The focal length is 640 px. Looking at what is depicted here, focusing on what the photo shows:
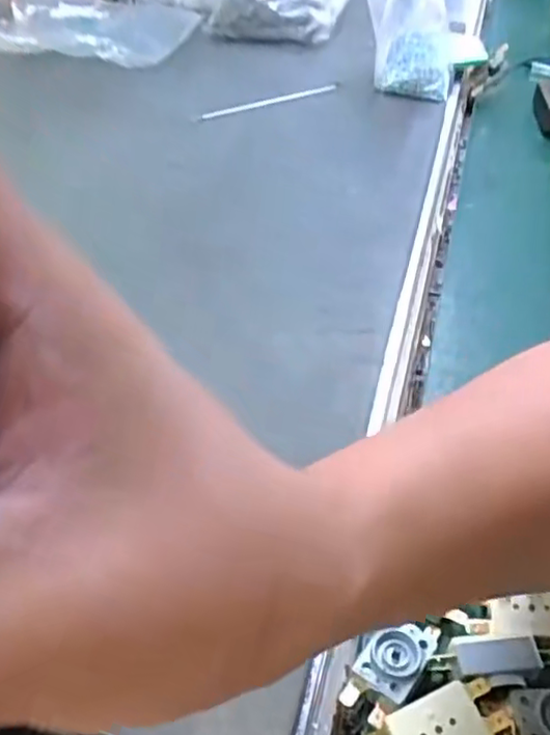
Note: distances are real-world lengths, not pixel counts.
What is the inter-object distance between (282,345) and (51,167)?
0.32 meters

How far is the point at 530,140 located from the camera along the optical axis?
677 millimetres

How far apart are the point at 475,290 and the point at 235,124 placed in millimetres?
302

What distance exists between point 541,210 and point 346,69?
303mm

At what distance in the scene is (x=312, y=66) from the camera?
0.79 m

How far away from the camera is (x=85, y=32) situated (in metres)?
0.78

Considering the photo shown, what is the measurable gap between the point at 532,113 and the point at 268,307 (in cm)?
42.4

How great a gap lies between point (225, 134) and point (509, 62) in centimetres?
33.9

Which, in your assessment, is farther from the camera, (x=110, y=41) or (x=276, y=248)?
(x=110, y=41)

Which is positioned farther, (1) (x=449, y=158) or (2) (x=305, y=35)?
(2) (x=305, y=35)

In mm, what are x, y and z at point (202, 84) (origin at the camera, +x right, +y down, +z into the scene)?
(-87, -341, 789)

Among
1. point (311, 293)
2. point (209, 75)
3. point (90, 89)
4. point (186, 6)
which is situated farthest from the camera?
point (186, 6)

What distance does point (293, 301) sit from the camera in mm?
459

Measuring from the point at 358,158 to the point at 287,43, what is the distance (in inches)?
10.63

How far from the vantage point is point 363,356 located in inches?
16.43

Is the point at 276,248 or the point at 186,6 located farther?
the point at 186,6

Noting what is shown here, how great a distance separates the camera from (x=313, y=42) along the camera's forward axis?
30.66 inches

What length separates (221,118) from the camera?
2.158 feet

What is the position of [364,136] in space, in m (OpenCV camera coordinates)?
(0.087, -0.225, 0.640)

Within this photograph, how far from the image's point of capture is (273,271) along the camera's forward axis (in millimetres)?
480

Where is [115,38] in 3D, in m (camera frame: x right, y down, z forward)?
(-0.192, -0.395, 0.785)

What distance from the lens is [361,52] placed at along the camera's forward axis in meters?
0.75

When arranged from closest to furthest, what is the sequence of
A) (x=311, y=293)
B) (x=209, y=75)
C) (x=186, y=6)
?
(x=311, y=293) < (x=209, y=75) < (x=186, y=6)
